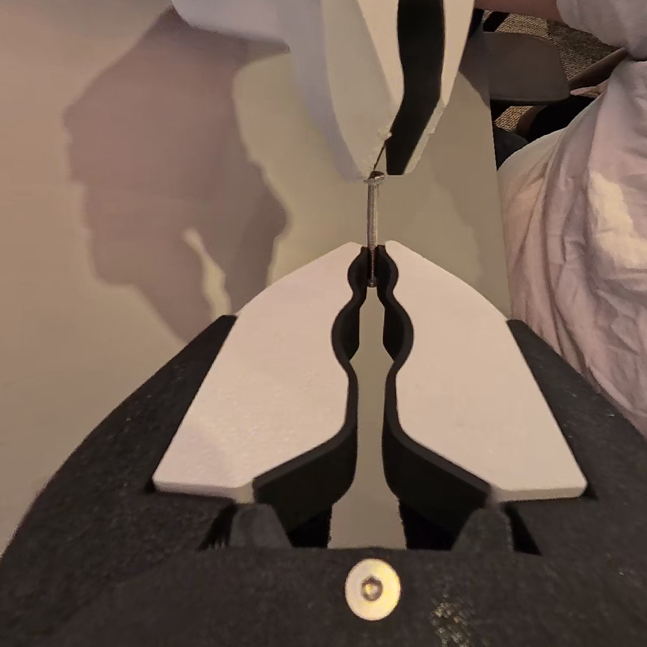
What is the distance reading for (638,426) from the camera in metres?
0.354

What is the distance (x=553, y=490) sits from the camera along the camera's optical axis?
0.208 ft

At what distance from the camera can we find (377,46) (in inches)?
3.31

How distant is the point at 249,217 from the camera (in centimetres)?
30.1

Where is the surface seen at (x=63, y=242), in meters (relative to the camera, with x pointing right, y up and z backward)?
(-0.145, 0.049, -0.272)

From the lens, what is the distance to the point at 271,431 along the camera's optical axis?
0.246 feet

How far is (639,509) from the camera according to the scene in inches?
2.36

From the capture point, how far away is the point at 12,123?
0.270 m

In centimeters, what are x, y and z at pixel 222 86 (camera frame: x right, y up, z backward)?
(-6.7, 16.5, -30.2)

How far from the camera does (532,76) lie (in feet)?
1.682

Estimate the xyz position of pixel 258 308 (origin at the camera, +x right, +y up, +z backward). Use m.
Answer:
(-0.013, 0.004, -0.101)

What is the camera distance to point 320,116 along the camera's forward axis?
0.096m

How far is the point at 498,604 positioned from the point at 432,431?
0.086 feet
